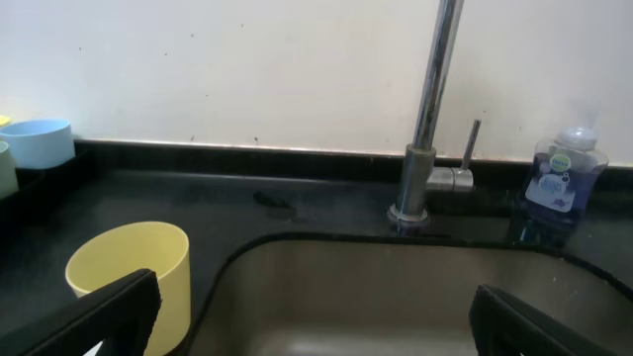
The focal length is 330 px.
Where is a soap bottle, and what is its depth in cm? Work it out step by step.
Location: (570, 163)
Edges: (538, 222), (585, 128)
Size in pixels = √((585 - 538)² + (222 - 128)²) = 105 px
True size ≈ 14.3 cm
Depth = focal length · true size / size in pixels = 330 · 14.3 / 105 = 44.9 cm
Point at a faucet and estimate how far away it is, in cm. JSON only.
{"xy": [422, 178], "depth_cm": 40.1}
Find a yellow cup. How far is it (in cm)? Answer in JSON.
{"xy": [141, 245], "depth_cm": 26.6}
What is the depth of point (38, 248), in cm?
35.1
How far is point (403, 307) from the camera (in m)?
0.435
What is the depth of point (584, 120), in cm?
49.1
